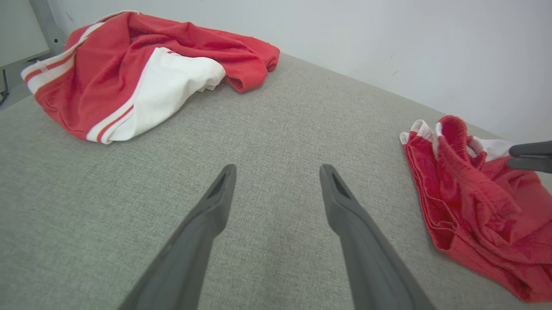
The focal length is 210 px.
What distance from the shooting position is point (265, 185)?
0.172 metres

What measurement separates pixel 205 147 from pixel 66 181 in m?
0.098

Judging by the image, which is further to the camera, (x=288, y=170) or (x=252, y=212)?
(x=288, y=170)

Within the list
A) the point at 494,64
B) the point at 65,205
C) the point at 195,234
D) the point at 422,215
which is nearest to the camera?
the point at 195,234

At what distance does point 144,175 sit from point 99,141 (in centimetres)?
4.5

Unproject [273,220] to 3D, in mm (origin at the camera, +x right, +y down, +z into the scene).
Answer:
(1, 53, 156)

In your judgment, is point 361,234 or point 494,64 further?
point 494,64

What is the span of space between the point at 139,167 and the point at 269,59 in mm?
205

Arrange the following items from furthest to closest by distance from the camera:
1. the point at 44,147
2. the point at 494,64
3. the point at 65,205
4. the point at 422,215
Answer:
the point at 494,64 > the point at 422,215 > the point at 44,147 > the point at 65,205

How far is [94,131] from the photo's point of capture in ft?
0.522

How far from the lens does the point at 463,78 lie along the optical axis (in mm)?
517

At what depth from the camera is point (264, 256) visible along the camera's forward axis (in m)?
0.141

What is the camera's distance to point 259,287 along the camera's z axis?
13.0 centimetres

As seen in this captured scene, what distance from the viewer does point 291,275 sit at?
0.137m

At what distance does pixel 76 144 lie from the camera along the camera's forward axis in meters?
0.162

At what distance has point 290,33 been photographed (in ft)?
1.777

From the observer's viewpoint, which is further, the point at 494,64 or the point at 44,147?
the point at 494,64

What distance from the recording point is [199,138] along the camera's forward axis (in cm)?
18.8

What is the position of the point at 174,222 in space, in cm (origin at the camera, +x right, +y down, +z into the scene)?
(-6.6, 5.0, 14.3)

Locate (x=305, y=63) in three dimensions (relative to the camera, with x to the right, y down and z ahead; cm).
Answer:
(6.0, -15.6, 38.0)

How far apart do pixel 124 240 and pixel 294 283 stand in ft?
0.364

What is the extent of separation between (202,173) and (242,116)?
77mm

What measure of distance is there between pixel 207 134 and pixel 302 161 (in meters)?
0.090
